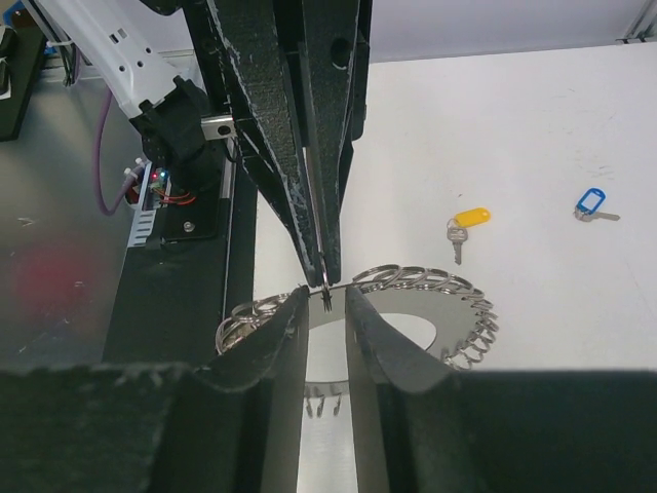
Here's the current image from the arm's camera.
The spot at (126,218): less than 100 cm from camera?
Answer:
yes
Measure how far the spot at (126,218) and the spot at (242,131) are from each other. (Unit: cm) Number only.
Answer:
42.9
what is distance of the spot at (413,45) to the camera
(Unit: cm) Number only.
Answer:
74.6
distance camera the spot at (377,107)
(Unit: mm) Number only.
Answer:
624
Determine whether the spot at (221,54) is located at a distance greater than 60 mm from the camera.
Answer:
yes
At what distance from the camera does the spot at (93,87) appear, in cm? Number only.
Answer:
67.5
